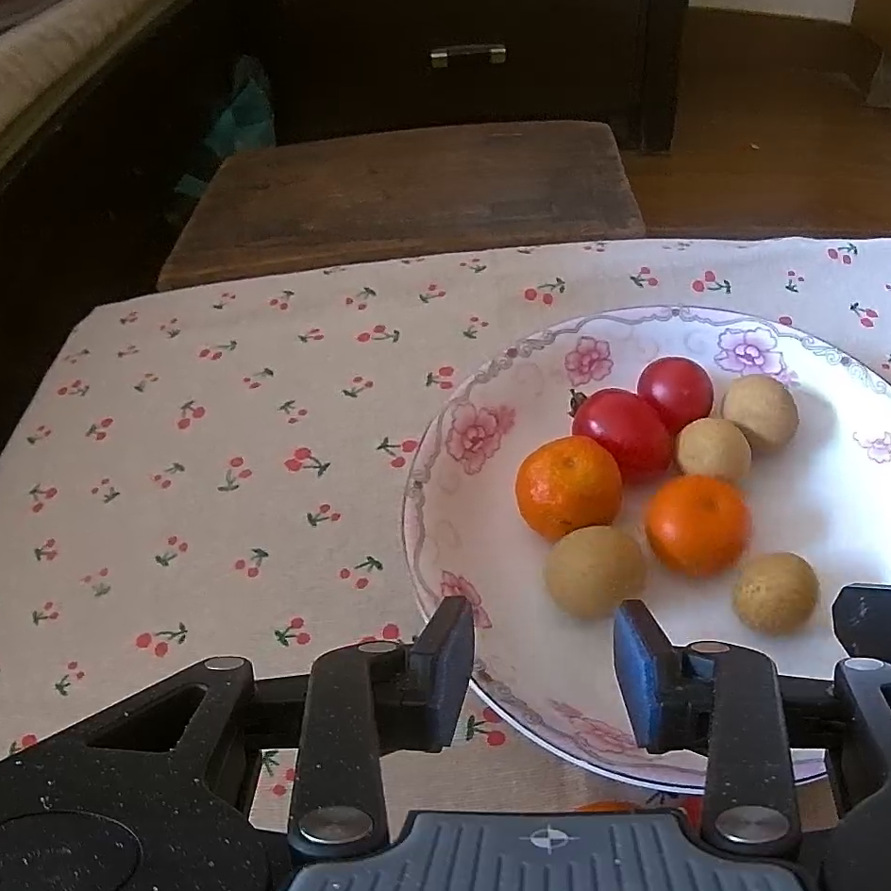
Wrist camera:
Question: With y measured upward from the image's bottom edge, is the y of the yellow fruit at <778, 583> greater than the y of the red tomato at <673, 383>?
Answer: no

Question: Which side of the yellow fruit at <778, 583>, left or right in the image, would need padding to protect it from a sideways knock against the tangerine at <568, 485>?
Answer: left

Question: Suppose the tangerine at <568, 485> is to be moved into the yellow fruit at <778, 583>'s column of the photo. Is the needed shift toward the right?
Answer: yes

